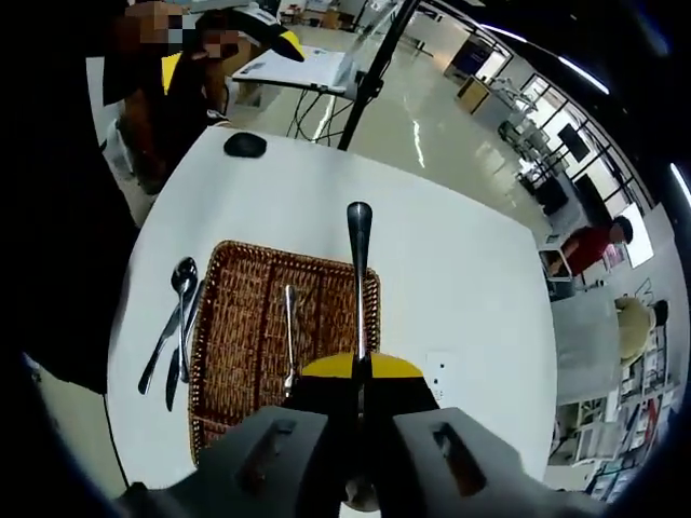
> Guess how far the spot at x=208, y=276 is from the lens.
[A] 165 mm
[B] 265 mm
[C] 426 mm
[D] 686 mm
[B] 265 mm
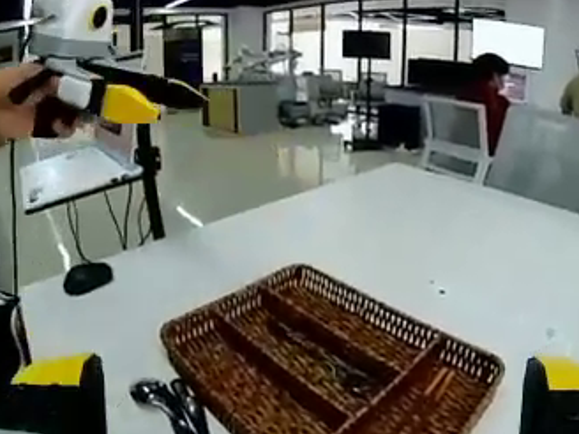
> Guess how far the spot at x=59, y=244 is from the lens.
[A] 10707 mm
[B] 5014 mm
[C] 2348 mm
[C] 2348 mm
